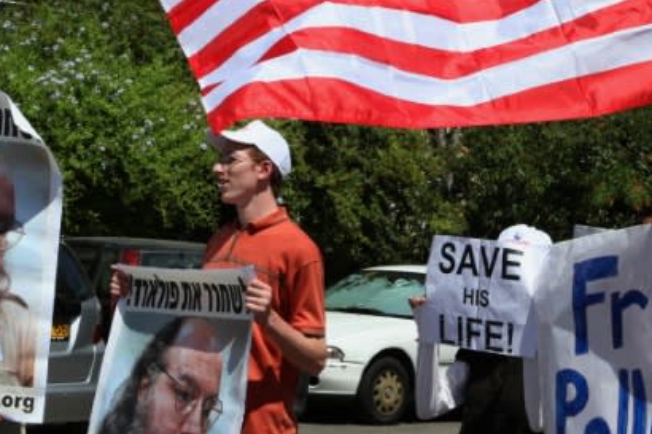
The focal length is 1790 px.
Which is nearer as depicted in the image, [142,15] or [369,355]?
[369,355]

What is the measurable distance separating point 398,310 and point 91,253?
4080mm

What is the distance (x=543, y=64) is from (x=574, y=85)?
138 mm

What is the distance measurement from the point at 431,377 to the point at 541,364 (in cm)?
72

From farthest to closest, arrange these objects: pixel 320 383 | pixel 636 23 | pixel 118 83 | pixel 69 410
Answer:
pixel 118 83
pixel 320 383
pixel 69 410
pixel 636 23

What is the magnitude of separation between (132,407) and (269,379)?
0.48 metres

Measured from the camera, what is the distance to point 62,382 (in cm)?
1218

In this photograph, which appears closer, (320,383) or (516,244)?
(516,244)

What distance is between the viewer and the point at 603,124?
70.7 ft

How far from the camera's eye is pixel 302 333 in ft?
18.5

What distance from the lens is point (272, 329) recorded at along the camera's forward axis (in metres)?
5.54

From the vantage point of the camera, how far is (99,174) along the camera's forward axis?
19.0 m

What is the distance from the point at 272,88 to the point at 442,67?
557 millimetres

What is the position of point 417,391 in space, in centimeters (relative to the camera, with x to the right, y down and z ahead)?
(33, 63, 641)

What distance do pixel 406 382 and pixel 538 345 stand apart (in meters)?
11.3

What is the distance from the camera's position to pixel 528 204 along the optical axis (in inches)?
858

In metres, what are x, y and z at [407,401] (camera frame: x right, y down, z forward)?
(0.78, 1.76, 17.13)

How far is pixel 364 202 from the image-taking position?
21.8m

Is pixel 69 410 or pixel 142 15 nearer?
pixel 69 410

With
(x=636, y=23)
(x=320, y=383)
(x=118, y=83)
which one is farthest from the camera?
(x=118, y=83)

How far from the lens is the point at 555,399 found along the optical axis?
5.55 metres

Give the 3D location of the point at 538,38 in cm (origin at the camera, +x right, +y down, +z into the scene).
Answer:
(67, -56, 564)

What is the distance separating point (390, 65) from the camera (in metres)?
5.68
